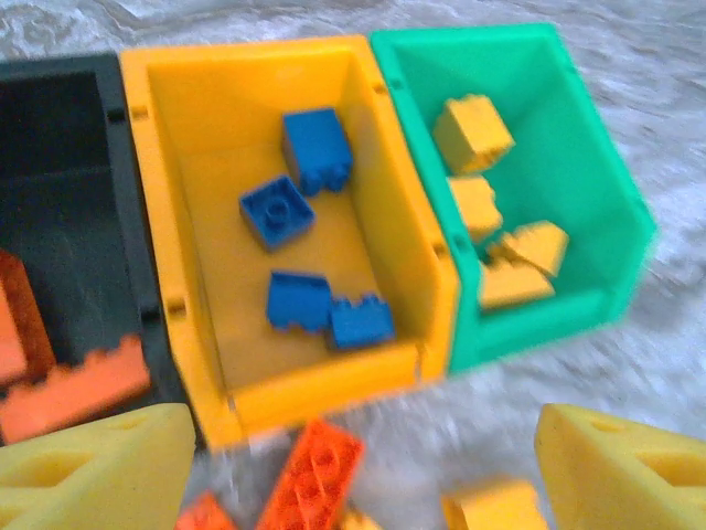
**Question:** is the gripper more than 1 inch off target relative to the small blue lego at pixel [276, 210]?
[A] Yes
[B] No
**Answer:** [A]

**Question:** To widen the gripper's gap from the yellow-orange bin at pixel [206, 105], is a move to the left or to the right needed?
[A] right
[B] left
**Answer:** [A]

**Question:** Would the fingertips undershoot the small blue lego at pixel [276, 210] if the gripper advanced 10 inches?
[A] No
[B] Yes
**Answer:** [A]

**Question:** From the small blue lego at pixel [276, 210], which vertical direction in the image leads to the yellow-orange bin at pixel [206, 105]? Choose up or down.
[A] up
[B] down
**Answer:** [A]

